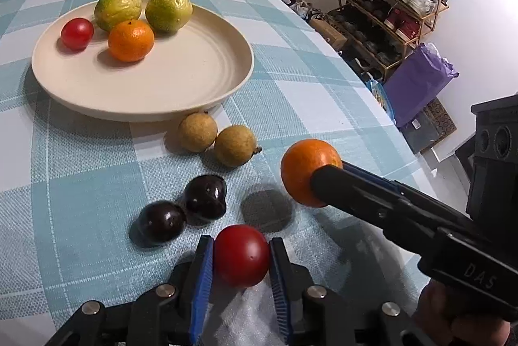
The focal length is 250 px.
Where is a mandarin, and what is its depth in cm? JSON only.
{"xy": [131, 40], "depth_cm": 15.9}
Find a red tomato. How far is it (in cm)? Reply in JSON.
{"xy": [241, 260], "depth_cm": 11.0}
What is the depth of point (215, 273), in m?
0.130
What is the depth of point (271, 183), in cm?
17.6
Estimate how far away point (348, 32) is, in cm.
133.7
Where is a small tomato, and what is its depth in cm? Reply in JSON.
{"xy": [77, 33], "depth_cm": 15.0}
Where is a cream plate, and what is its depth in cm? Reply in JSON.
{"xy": [207, 80], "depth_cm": 20.1}
